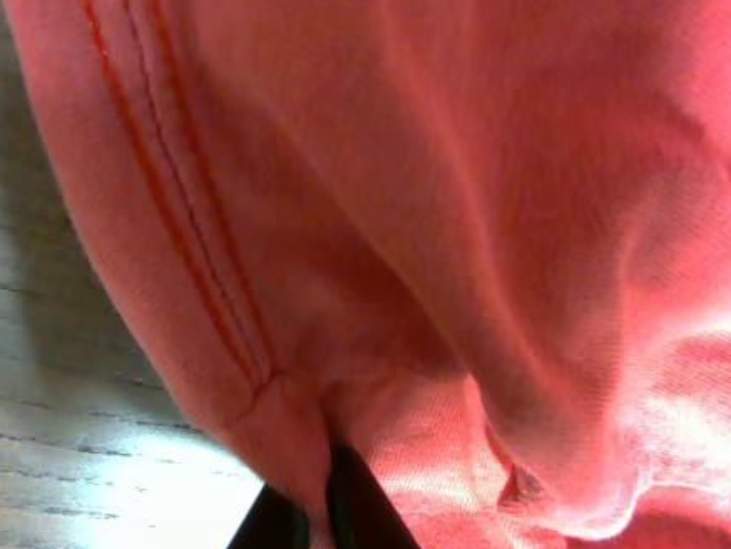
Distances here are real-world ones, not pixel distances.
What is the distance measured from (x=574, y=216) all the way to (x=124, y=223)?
6.7 centimetres

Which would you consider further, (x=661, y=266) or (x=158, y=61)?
(x=661, y=266)

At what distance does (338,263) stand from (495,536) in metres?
0.07

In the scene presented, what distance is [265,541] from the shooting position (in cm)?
6.1

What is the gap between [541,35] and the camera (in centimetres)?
7.8

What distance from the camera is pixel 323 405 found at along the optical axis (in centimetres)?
9.1

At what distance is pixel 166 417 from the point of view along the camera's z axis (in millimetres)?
84

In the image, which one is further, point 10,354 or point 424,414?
point 424,414

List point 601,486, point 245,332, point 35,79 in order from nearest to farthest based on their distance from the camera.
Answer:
1. point 35,79
2. point 245,332
3. point 601,486

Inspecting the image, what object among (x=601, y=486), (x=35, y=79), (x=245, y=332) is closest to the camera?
(x=35, y=79)

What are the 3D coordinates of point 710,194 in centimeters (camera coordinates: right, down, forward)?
(5.3, -1.2, 8.9)

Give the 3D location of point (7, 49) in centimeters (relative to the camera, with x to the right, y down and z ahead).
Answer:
(-4.1, -2.6, 5.9)

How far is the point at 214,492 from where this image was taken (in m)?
0.09

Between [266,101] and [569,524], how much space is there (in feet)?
0.34

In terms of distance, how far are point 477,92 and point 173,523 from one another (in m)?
0.09

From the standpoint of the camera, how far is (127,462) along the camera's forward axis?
3.39 inches

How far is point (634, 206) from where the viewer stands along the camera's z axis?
87mm

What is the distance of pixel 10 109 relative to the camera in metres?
0.06

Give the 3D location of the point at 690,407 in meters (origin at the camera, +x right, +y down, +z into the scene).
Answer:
(0.061, 0.025, 0.108)

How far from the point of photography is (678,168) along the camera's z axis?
0.09 meters

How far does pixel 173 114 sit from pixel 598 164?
0.06m

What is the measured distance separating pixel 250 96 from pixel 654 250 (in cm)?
6.7
